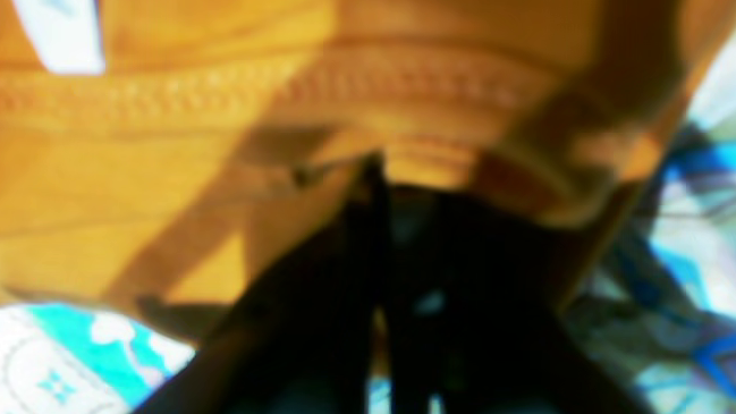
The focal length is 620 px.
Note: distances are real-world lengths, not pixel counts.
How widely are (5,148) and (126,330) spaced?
6.3 cm

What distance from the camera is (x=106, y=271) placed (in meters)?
0.134

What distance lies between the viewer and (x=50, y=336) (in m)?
0.172

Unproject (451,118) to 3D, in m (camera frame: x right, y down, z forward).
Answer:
(0.013, -0.013, 0.092)

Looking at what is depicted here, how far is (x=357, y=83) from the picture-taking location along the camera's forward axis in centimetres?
9.5

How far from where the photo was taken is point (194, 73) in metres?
0.103

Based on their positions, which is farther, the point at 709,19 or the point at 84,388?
the point at 84,388

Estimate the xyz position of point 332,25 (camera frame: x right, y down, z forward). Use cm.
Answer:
(-0.5, -2.7, 9.4)

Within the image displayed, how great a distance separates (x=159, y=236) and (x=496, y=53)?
76 millimetres

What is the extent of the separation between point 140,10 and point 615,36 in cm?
7.1

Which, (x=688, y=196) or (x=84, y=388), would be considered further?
(x=84, y=388)

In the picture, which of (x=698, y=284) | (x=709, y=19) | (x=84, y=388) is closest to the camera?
(x=709, y=19)

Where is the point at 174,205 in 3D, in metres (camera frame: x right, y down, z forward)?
(-0.037, 0.000, 0.122)

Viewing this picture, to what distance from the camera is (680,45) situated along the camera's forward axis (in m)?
0.085

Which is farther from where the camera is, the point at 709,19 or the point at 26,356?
the point at 26,356

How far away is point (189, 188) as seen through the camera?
0.118 metres

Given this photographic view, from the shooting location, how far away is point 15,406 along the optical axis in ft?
0.632

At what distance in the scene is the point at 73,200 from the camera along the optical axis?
123mm

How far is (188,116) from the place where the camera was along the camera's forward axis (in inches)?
4.18

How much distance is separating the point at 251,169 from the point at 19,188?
0.151ft

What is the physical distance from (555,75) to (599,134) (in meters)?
0.011

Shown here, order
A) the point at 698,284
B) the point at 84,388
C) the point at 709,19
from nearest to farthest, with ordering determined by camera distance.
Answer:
the point at 709,19
the point at 698,284
the point at 84,388

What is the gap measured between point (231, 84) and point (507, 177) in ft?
0.151
